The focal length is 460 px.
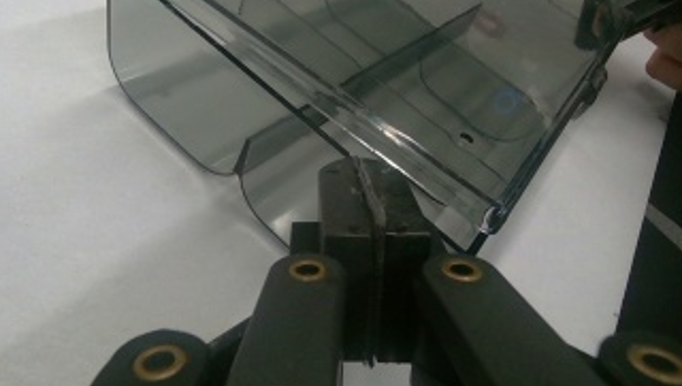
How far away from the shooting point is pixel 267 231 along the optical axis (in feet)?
0.452

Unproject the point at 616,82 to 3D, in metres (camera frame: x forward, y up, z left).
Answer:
(0.321, 0.074, -0.184)

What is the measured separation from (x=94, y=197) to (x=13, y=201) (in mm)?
19

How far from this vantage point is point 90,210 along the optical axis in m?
0.120

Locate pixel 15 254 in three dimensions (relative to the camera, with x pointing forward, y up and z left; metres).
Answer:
(0.105, -0.015, 0.078)

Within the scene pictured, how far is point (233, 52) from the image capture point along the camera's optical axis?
0.112 metres

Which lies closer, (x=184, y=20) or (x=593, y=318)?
(x=184, y=20)

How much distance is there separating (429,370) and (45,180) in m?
0.109

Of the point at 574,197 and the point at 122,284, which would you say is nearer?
the point at 122,284

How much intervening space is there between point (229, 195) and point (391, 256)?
76mm

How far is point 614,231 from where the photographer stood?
21.0cm

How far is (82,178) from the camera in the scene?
124mm

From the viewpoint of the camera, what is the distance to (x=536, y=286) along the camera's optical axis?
169mm

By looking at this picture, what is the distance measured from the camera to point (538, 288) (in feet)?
0.555

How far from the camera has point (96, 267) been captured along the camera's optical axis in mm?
111

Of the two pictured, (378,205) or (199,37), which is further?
(199,37)

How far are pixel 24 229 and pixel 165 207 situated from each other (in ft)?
0.115

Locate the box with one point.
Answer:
(337, 54)
